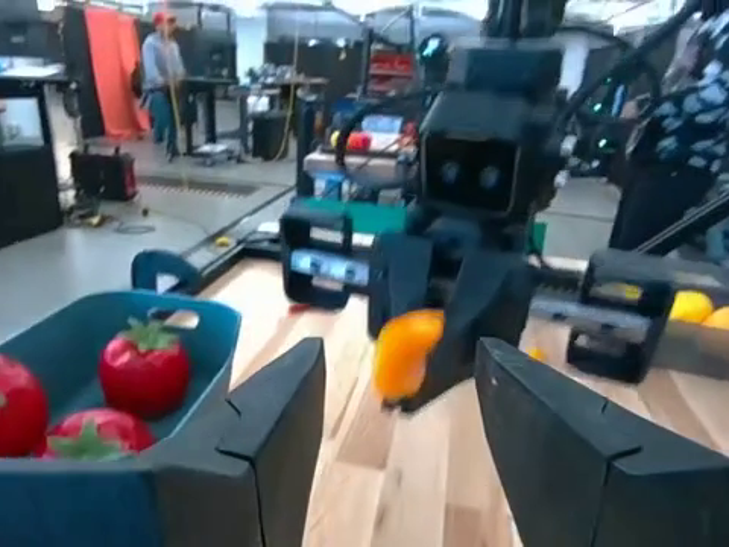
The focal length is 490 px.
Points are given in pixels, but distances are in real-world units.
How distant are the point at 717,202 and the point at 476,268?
563 mm

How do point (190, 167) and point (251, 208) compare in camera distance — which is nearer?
point (251, 208)

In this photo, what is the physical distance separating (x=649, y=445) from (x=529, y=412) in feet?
0.065

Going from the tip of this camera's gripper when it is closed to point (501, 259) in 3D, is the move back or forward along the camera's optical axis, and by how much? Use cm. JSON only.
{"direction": "forward", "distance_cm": 9.8}

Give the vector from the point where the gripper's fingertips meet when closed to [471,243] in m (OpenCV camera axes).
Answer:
(0.041, -0.034, 0.122)

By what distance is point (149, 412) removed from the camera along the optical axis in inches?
14.71

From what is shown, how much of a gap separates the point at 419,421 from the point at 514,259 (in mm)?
247

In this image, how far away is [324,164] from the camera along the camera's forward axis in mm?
1787

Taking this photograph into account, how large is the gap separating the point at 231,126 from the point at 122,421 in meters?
5.878

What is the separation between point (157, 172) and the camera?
5414 millimetres

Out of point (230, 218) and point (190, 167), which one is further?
point (190, 167)

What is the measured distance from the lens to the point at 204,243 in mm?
3545

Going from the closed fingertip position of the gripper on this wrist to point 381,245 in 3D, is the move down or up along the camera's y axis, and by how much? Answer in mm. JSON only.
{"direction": "up", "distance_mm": 33}

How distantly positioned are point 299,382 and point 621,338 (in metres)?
0.189

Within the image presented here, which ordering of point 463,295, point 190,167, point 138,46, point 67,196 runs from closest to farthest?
point 463,295 < point 67,196 < point 138,46 < point 190,167

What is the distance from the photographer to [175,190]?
4.958 meters

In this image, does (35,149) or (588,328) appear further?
(35,149)

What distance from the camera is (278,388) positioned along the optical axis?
77 millimetres

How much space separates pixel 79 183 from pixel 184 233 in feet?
4.489

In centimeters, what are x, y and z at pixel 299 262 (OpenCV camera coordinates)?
(-3.4, -0.6, 25.9)

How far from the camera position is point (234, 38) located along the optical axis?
17.131 ft

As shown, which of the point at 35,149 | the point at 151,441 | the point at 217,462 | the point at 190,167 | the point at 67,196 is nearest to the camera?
the point at 217,462

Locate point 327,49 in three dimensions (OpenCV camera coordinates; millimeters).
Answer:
(-380, -2285, 5017)

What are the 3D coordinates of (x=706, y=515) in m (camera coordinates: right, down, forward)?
(0.032, 0.022, 0.045)

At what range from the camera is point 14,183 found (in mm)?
3266

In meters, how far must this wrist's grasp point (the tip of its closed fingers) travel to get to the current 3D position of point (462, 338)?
0.086

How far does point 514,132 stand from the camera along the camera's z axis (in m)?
0.208
